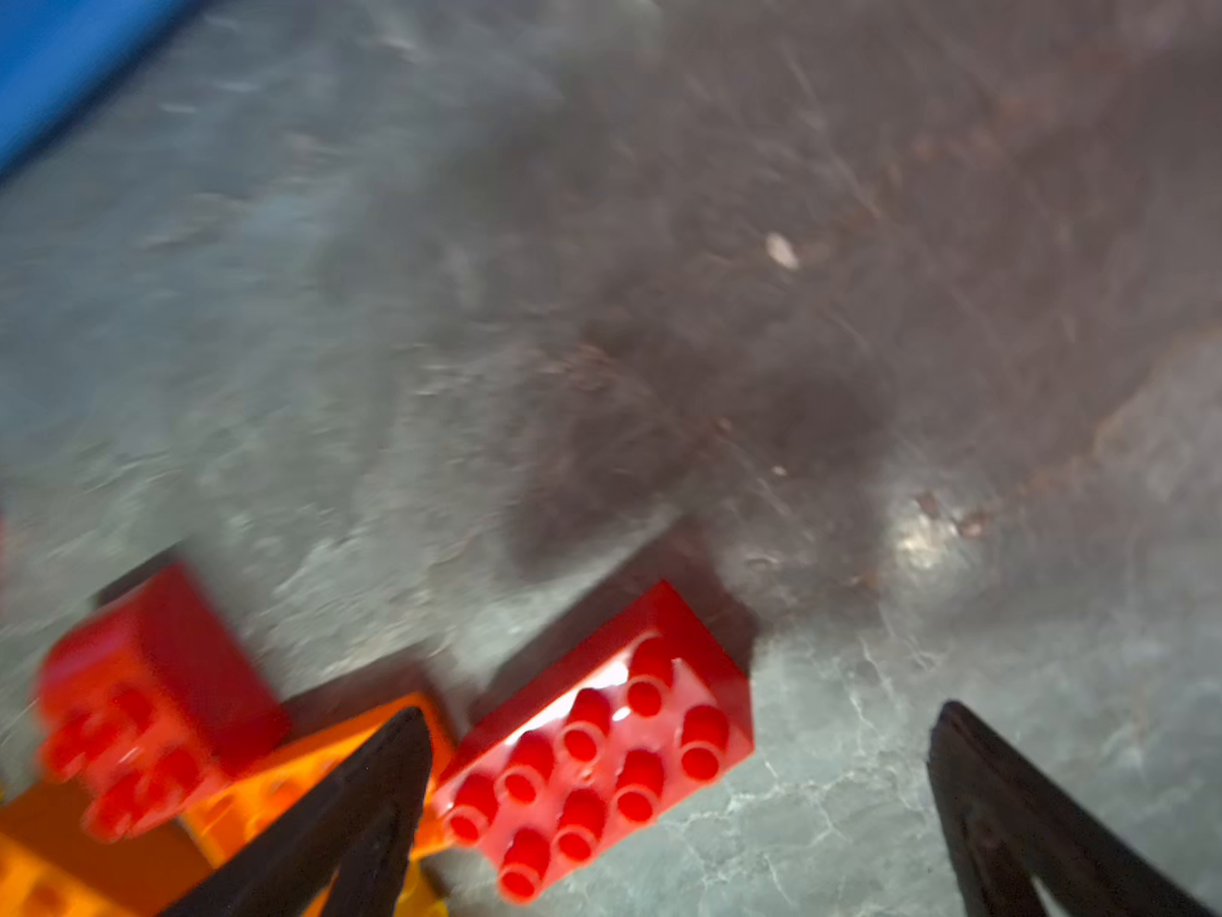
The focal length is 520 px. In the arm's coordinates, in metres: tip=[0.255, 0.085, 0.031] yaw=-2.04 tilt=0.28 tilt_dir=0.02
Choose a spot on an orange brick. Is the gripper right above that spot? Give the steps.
Orange brick: pixel (290, 770)
Where the gripper would land: (670, 724)
Offset right in the image ≈ -0.093 m
Offset up in the image ≈ -0.028 m
Image right, in the arm's axes = (cos(yaw), sin(yaw)) = (cos(-2.04), sin(-2.04)) = (-0.452, -0.892)
Image up, in the arm's axes = (-sin(yaw), cos(yaw)) = (0.892, -0.452)
Move = offset right * image right + offset up * image up = -0.093 * (-0.452, -0.892) + (-0.028) * (0.892, -0.452) = (0.017, 0.096) m
New position = tip + move = (0.255, 0.085) + (0.017, 0.096) = (0.272, 0.181) m
Distance to move = sqrt(0.017^2 + 0.096^2) = 0.097 m
Lined up (within 0.02 m)? 0.097 >= 0.02, so no
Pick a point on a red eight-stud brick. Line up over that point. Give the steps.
Red eight-stud brick: pixel (599, 738)
Where the gripper would land: (670, 724)
Offset right in the image ≈ -0.013 m
Offset up in the image ≈ -0.002 m
Image right, in the arm's axes = (cos(yaw), sin(yaw)) = (cos(-2.04), sin(-2.04)) = (-0.452, -0.892)
Image up, in the arm's axes = (-sin(yaw), cos(yaw)) = (0.892, -0.452)
Move = offset right * image right + offset up * image up = -0.013 * (-0.452, -0.892) + (-0.002) * (0.892, -0.452) = (0.004, 0.013) m
New position = tip + move = (0.255, 0.085) + (0.004, 0.013) = (0.259, 0.098) m
Distance to move = sqrt(0.004^2 + 0.013^2) = 0.014 m
Lined up to begin with (within 0.02 m)? 0.014 < 0.02, so yes
